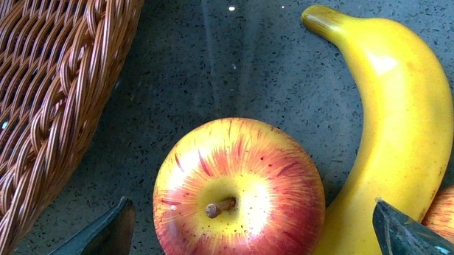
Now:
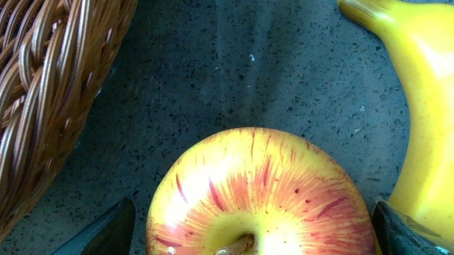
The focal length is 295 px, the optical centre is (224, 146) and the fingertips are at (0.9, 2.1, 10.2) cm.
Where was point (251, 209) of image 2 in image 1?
[230, 173]
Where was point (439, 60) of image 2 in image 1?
[378, 61]
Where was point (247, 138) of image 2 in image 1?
[226, 124]
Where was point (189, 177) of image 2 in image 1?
[184, 155]
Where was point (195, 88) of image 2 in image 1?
[188, 93]
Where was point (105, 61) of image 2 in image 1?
[113, 74]
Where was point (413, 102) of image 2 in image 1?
[363, 97]
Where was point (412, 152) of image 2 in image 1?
[364, 136]
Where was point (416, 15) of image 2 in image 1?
[359, 28]
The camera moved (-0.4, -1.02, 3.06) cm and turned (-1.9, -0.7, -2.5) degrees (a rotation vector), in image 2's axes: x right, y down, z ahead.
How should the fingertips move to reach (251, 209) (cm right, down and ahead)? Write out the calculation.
Match in image 1: (230, 173)
Lens distortion: small
Corrected for the turn = (230, 173) rotated by (1.9, 0.7, 2.5) degrees = (233, 163)
Disparity in y = 163 − 209 = -46 px
Pixels from centre = 163 − 146 = 17 px
Depth = (focal length × move down − pixels from centre × move ahead) ÷ disparity = (295 × (-1.02) − 17 × 3.06) ÷ (-46) = (-300.9 − 52.02) ÷ (-46) = -352.92 ÷ (-46) = 7.7 cm
Right of the camera = (x − centre x) × depth ÷ focal length = (251 − 224) × 7.7 ÷ 295 = 0.7 cm
Down from the camera = (y − centre y) × depth ÷ focal length = (209 − 146) × 7.7 ÷ 295 = 1.6 cm
From the fingertips = (right, down, depth) − fingertips = (0.7, 1.6, 7.7) − (0.9, 2.1, 10.2) = (-0.2, -0.5, -2.5) cm
Between the fingers? maybe
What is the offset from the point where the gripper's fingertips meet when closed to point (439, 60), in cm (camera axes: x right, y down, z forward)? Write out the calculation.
Match in image 1: (378, 61)
Lens distortion: small
Corrected for the turn = (378, 61) rotated by (1.9, 0.7, 2.5) degrees = (388, 57)
Disparity in x = 388 − 439 = -51 px
Pixels from centre = 388 − 224 = 164 px
Depth = (focal length × move right − pixels from centre × move ahead) ÷ disparity = (295 × (-0.4) − 164 × 3.06) ÷ (-51) = (-118 − 501.84) ÷ (-51) = -619.84 ÷ (-51) = 12.2 cm
Right of the camera = (x − centre x) × depth ÷ focal length = (439 − 224) × 12.2 ÷ 295 = 8.9 cm
Down from the camera = (y − centre y) × depth ÷ focal length = (60 − 146) × 12.2 ÷ 295 = -3.6 cm
From the fingertips = (right, down, depth) − fingertips = (8.9, -3.6, 12.2) − (0.9, 2.1, 10.2) = (8.0, -5.7, 2.0) cm
Between the fingers? no
